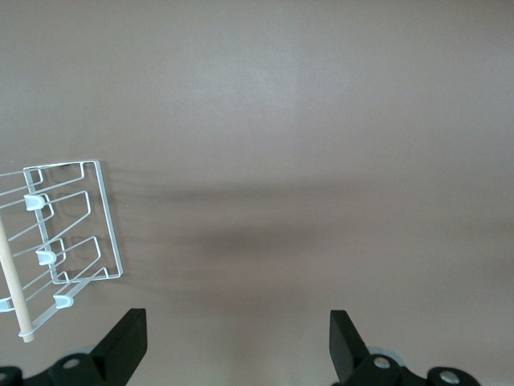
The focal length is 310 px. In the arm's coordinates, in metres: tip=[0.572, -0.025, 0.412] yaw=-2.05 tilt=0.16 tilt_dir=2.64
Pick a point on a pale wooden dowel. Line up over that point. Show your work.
Pale wooden dowel: pixel (6, 257)
Where the gripper would land: (254, 174)
Error right in the image ≈ -0.332 m
Error up in the image ≈ -0.076 m
Image right, in the arm's axes = (cos(yaw), sin(yaw)) = (cos(-2.05), sin(-2.05)) = (-0.461, -0.887)
Image up, in the arm's axes = (-sin(yaw), cos(yaw)) = (0.887, -0.461)
Move = error right · image right + error up · image up = -0.332 · (-0.461, -0.887) + (-0.076) · (0.887, -0.461) = (0.086, 0.330) m
New position = tip + move = (0.572, -0.025) + (0.086, 0.330) = (0.658, 0.305) m
Length of the move = √(0.086² + 0.330²) = 0.341 m
Lined up to begin with (within 0.02 m)? 0.341 ≥ 0.02, so no
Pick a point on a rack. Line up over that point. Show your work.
Rack: pixel (52, 255)
Where the gripper would land: (254, 174)
Error right in the image ≈ -0.281 m
Error up in the image ≈ -0.080 m
Image right, in the arm's axes = (cos(yaw), sin(yaw)) = (cos(-2.05), sin(-2.05)) = (-0.461, -0.887)
Image up, in the arm's axes = (-sin(yaw), cos(yaw)) = (0.887, -0.461)
Move = error right · image right + error up · image up = -0.281 · (-0.461, -0.887) + (-0.080) · (0.887, -0.461) = (0.059, 0.286) m
New position = tip + move = (0.572, -0.025) + (0.059, 0.286) = (0.631, 0.261) m
Length of the move = √(0.059² + 0.286²) = 0.292 m
Lined up to begin with (within 0.02 m)? 0.292 ≥ 0.02, so no
